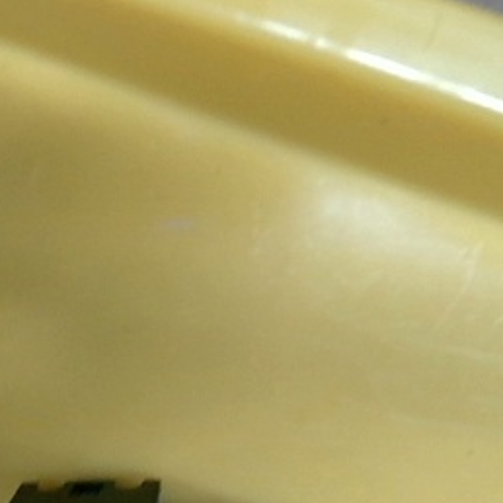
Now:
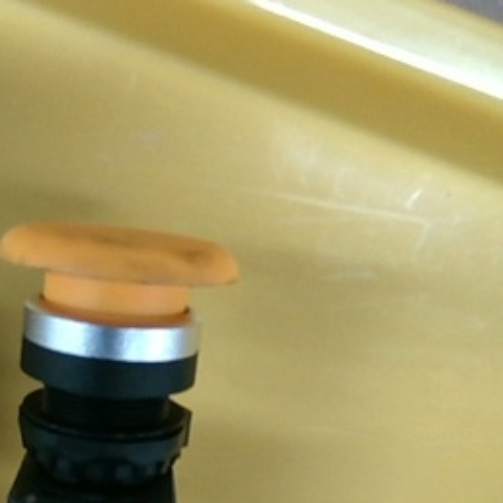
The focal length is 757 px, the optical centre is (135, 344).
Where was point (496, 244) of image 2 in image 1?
out of view
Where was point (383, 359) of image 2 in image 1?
out of view
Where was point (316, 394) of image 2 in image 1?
out of view
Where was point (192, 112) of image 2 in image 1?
out of view
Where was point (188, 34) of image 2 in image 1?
out of view
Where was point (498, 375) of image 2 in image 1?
out of view
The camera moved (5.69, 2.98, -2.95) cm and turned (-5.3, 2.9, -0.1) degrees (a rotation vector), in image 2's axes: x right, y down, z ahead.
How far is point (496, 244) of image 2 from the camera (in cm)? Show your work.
In image 1: out of view, so can't triangulate
Depth ≈ 17.5 cm
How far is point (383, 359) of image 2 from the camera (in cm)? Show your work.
In image 1: out of view, so can't triangulate
Depth ≈ 18.5 cm
